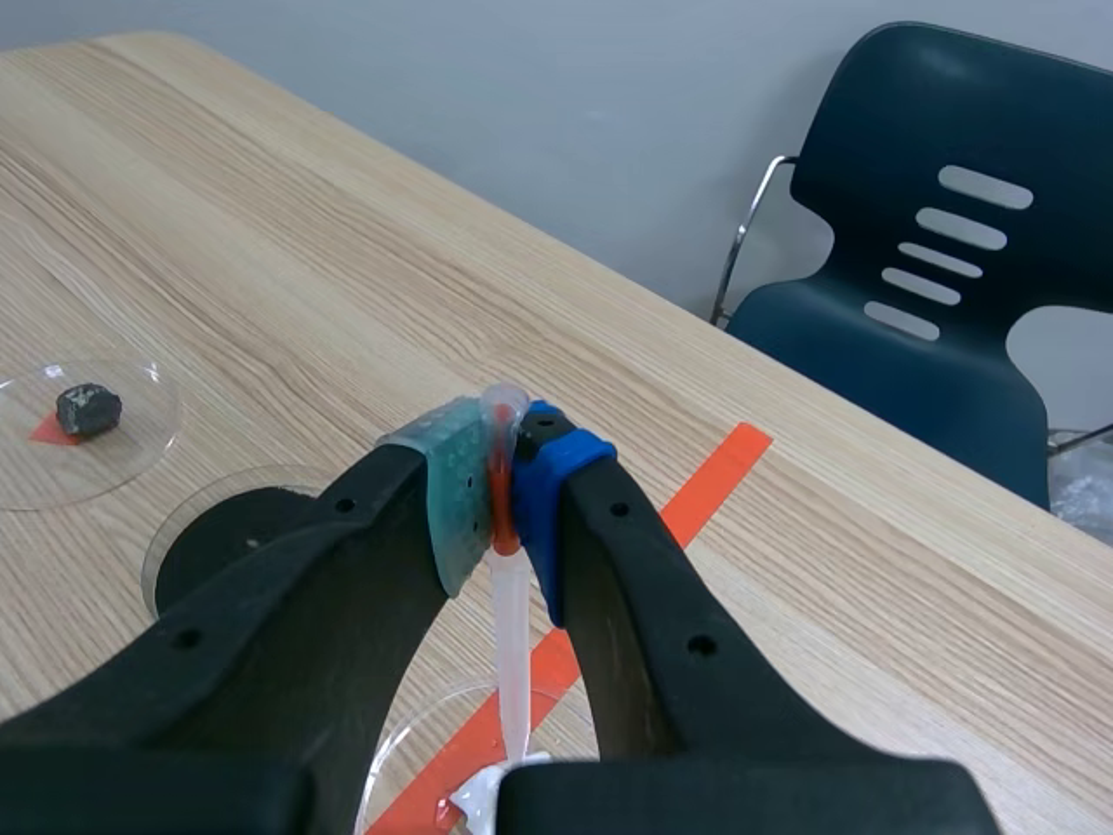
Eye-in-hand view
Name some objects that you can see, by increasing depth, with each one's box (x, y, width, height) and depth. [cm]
white crumpled piece: [450, 752, 101, 83]; 21.7 cm
clear petri dish: [355, 682, 243, 153]; 23.3 cm
red tape strip: [367, 424, 405, 411]; 23.8 cm
clear petri dish: [0, 360, 179, 150]; 28.8 cm
black rock: [56, 383, 66, 54]; 29.4 cm
clear petri dish: [141, 464, 193, 154]; 30.6 cm
dark blue plastic chair: [727, 24, 386, 482]; 81.3 cm

